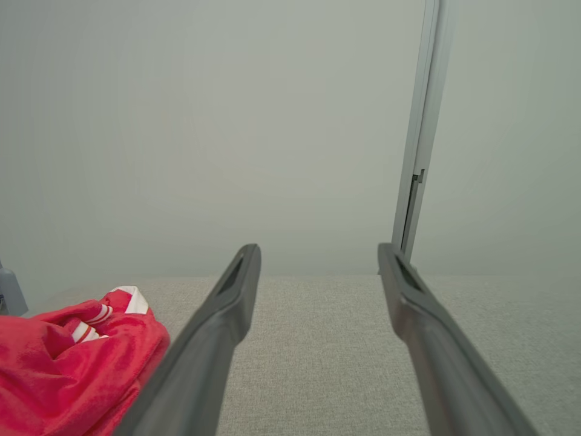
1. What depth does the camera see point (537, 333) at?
31.6 centimeters
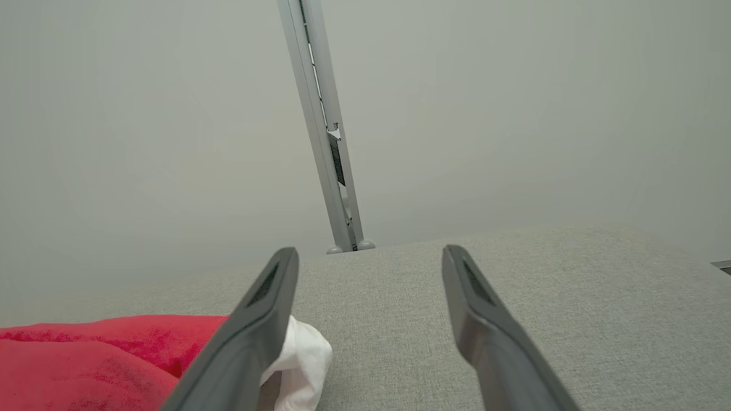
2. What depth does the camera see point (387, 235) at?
80.0 centimeters
